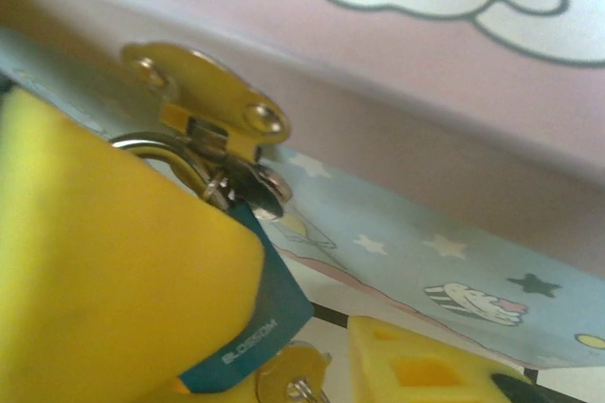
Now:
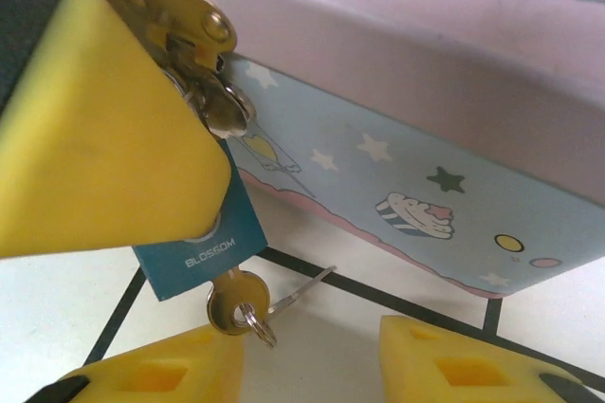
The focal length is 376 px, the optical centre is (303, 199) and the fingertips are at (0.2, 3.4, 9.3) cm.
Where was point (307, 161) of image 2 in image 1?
[348, 242]
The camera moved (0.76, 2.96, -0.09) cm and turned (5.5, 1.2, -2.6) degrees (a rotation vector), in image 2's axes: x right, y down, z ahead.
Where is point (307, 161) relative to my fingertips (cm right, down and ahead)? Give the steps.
Same point in image 1: (348, 242)
Lens distortion: small
With the camera's turn undone = (348, 242) rotated by (-5.5, -1.2, 2.6) degrees = (338, 281)
Disparity in y = 281 - 161 = 120 px
Pixels from centre = 281 - 199 = 82 px
Depth = (focal length * move down - pixels from centre * move ahead) / disparity = (376 * 2.96 - 82 * (-0.09)) / 120 = (1112.96 - (-7.38)) / 120 = 1120.34 / 120 = 9.3 cm
Right of the camera = (x - centre x) * depth / focal length = (307 - 303) * 9.3 / 376 = 0.1 cm
Down from the camera = (y - centre y) * depth / focal length = (161 - 199) * 9.3 / 376 = -0.9 cm
Offset = (right, down, depth) - fingertips = (0.1, -0.9, 9.3) - (0.2, 3.4, 9.3) = (-0.1, -4.3, 0.0) cm
Would the fingertips close on that exact spot? no
